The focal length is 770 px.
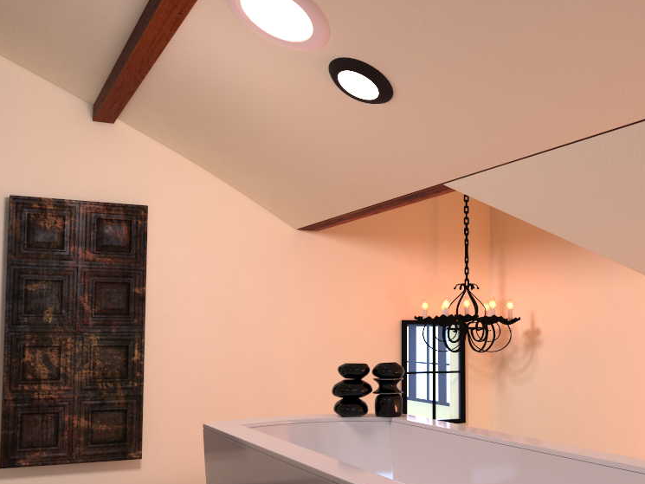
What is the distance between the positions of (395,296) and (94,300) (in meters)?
1.73

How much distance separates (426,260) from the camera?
4.69m

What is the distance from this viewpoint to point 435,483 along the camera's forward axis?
8.35 ft

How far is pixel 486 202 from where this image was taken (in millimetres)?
2843

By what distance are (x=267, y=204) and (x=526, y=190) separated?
189 centimetres

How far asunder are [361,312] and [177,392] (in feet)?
3.78

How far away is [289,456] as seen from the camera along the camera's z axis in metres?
1.94

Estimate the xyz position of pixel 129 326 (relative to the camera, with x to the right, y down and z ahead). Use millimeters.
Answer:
(-967, 427, 3874)

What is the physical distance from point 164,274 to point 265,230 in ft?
2.01

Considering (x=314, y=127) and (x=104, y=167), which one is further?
(x=104, y=167)

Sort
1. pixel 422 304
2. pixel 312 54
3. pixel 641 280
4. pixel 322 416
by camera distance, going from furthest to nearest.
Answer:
pixel 422 304
pixel 641 280
pixel 322 416
pixel 312 54

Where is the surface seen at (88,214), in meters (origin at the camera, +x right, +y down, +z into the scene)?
(-1.15, -0.13, 3.85)

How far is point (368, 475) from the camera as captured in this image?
1.67m

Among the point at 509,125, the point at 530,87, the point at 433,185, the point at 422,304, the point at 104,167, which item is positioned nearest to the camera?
the point at 530,87

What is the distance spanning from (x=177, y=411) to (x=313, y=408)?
774mm

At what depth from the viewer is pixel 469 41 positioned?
7.15ft

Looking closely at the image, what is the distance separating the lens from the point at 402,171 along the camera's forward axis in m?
3.08

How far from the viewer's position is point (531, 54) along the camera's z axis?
210 cm

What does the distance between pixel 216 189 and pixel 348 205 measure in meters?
0.89

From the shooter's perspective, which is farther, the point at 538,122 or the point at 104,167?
the point at 104,167

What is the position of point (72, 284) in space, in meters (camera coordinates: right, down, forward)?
(-1.21, 0.21, 3.78)

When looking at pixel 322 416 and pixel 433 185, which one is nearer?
pixel 322 416

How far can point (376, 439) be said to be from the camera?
2832 mm
